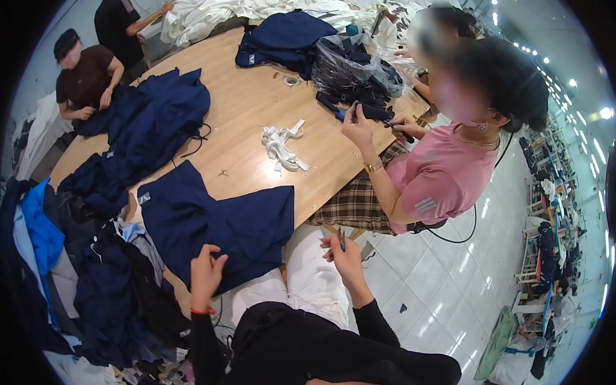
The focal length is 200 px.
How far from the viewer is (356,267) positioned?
0.451 meters

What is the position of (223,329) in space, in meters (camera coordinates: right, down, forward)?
(-0.600, 0.960, 1.100)

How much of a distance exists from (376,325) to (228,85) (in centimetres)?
103.3

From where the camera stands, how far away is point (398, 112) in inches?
34.46

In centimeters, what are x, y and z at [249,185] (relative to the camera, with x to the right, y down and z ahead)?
(-19.0, -2.2, 64.1)

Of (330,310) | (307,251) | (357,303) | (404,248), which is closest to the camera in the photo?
(357,303)

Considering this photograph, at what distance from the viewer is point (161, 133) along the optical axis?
1.776 feet

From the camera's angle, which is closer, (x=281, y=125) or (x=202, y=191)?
(x=202, y=191)

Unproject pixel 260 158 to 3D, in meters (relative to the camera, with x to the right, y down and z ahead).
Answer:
(-0.162, -0.115, 0.672)

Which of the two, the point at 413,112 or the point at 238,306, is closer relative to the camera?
the point at 238,306

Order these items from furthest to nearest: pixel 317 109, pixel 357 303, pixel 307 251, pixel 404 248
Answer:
1. pixel 404 248
2. pixel 317 109
3. pixel 307 251
4. pixel 357 303

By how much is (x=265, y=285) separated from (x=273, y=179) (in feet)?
1.133

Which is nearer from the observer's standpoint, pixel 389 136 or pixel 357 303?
pixel 357 303

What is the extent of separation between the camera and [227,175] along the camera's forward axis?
63.7cm

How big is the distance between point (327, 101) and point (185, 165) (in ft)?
1.983

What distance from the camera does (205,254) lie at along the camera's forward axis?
0.433 metres

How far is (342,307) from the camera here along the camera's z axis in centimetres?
56.1

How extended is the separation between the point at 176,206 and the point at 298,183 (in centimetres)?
41.8

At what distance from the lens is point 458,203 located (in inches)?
13.72

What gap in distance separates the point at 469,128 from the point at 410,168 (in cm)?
20.1

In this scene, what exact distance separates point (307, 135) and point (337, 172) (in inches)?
6.99

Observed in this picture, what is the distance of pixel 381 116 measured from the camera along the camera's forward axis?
0.579 metres

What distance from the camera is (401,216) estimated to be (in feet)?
1.704
